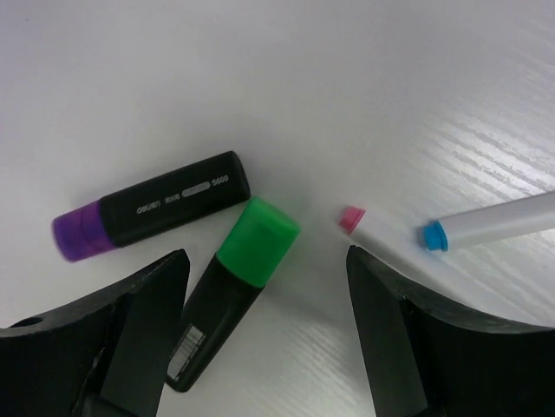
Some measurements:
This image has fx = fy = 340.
Q1. Should someone behind the camera, looking the same way, grab the purple-capped highlighter at pixel (x=166, y=208) with their right or left hand if they want to reach across their body?
A1. Right.

Q2. If each object's y is its pixel distance from the top edge of the image, which is farther from zero, the purple-capped highlighter at pixel (x=166, y=208) or the green-capped highlighter at pixel (x=230, y=291)?
A2. The green-capped highlighter.

